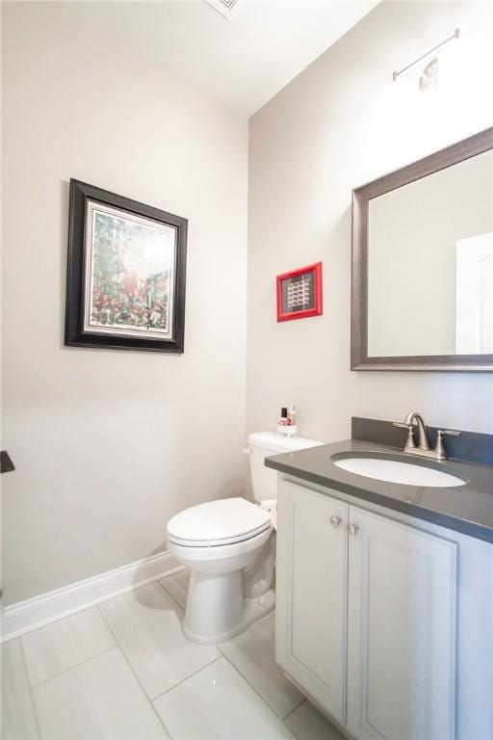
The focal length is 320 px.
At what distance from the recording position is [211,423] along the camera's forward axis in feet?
6.23

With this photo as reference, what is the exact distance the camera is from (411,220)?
1.25 m

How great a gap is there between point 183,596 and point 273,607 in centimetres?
44

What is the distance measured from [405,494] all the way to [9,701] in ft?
4.60

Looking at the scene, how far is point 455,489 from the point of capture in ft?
2.63

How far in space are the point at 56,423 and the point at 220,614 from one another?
1046 millimetres

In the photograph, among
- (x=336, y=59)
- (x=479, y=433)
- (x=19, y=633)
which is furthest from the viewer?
(x=336, y=59)

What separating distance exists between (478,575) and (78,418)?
4.81ft

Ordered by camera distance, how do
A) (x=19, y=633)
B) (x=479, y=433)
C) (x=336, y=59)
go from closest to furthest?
(x=479, y=433)
(x=19, y=633)
(x=336, y=59)

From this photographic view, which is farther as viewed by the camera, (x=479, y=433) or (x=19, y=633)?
(x=19, y=633)

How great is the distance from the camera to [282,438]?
1.61 meters

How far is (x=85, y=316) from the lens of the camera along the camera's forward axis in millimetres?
1426

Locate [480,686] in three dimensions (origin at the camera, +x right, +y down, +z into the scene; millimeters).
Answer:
(459, 620, 628)

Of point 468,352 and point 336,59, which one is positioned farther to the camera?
point 336,59

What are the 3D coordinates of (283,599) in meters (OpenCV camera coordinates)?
(0.12, 0.73, 1.02)

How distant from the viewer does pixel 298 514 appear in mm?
982

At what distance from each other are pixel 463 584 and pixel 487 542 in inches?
4.3

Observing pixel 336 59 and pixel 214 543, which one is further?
pixel 336 59

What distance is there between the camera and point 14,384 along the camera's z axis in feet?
4.20

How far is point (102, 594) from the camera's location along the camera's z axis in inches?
59.0

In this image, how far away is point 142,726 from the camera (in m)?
0.96

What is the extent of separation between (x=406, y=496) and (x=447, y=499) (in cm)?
9

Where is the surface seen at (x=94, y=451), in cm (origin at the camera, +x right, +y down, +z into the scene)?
(-70, 38, 149)
